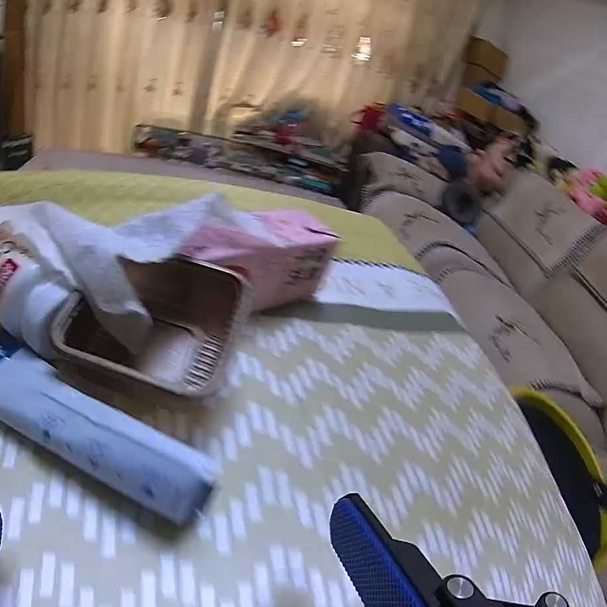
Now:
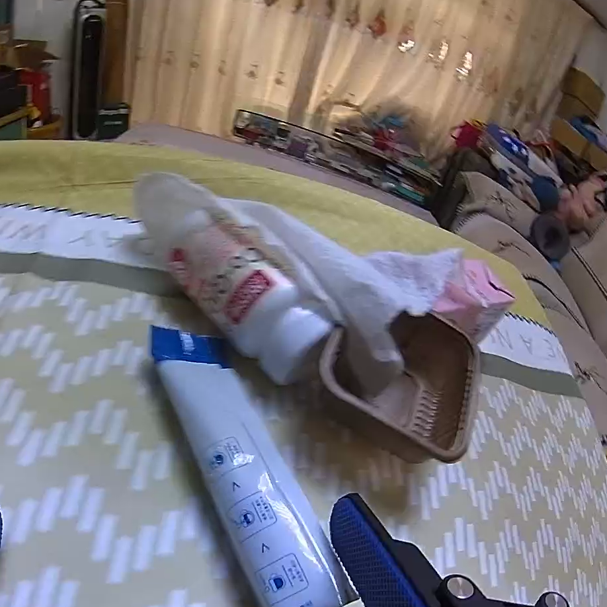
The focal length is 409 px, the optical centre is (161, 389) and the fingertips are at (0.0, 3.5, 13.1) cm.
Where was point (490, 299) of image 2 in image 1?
[296, 240]
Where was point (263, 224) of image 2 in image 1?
[32, 219]
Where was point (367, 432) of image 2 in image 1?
[131, 390]
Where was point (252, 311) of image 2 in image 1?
[4, 295]
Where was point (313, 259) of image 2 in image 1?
[61, 238]
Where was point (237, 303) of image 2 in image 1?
out of view
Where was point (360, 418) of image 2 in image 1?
[109, 376]
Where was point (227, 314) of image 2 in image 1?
out of view
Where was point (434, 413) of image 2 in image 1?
[214, 361]
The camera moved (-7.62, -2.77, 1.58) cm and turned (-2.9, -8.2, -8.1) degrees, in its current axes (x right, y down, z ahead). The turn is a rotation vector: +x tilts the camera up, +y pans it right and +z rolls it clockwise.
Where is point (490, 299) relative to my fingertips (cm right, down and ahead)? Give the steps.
In image 1: (296, 240)
Lens distortion: too large to triangulate
Depth ≈ 17.8 cm
Right of the camera ≈ 19.4 cm
Down from the camera ≈ -5.4 cm
Offset = (right, down, depth) − fingertips = (19.4, -5.4, 17.8) − (0.0, 3.5, 13.1) = (19.4, -8.9, 4.7) cm
Would closing now pinch that exact spot? no
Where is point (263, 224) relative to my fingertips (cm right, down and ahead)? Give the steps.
In image 1: (32, 219)
Lens distortion: too large to triangulate
Depth ≈ 17.8 cm
Right of the camera ≈ 4.8 cm
Down from the camera ≈ -7.8 cm
Offset = (right, down, depth) − fingertips = (4.8, -7.8, 17.8) − (0.0, 3.5, 13.1) = (4.8, -11.3, 4.7) cm
Would closing now pinch that exact spot? no
